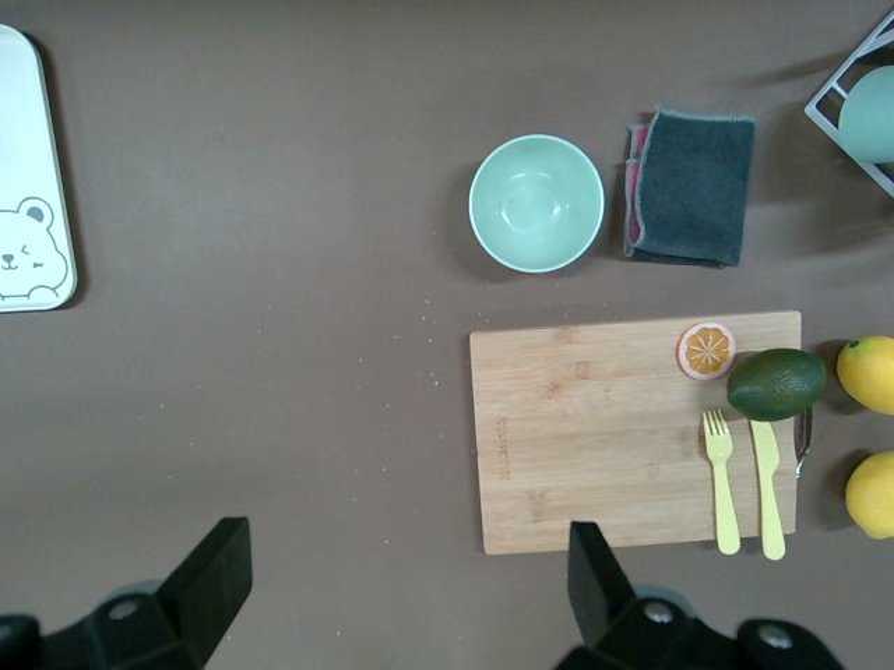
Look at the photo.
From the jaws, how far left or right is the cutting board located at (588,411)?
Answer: right by 15.3 centimetres
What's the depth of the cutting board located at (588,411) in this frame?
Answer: 54.3 centimetres
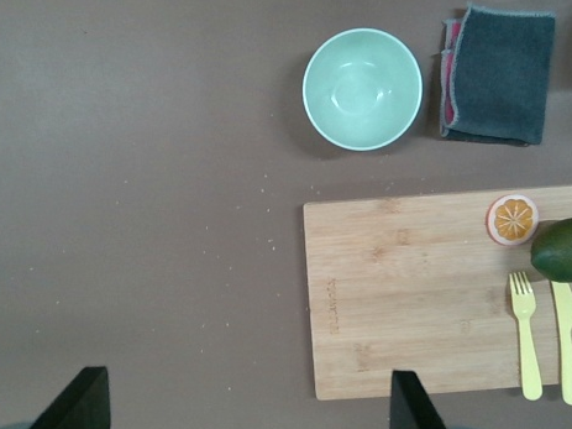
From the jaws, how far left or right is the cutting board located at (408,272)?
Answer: right by 15.3 centimetres
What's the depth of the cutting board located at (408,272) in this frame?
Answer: 54.3 centimetres
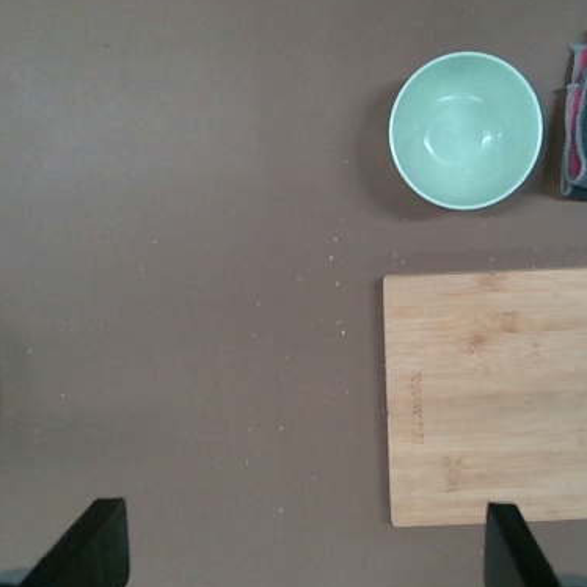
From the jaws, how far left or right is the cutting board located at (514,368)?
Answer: right by 15.8 centimetres
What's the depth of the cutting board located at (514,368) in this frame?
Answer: 54.2 centimetres
